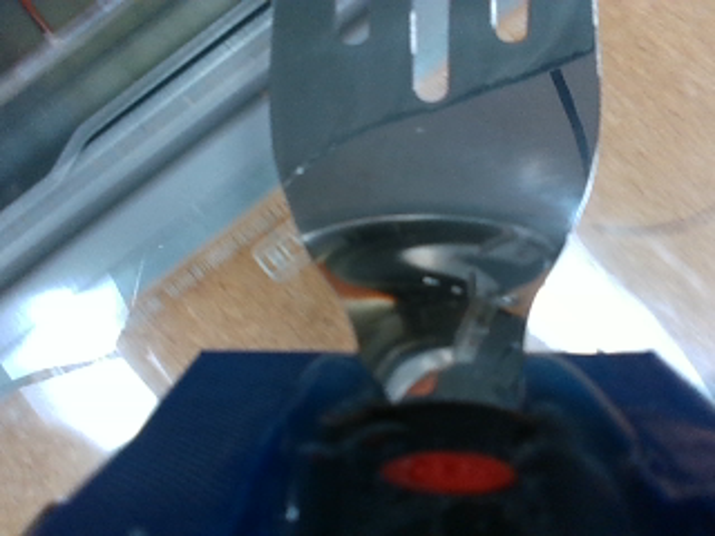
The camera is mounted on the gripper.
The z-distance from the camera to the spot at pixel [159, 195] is 19.4 centimeters.
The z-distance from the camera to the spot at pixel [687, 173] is 25.9 centimeters.
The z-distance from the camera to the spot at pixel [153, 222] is 19.5 centimeters.
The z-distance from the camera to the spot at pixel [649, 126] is 26.2 centimeters.
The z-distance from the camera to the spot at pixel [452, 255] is 11.0 centimeters.
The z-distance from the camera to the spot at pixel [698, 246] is 25.6 centimeters.
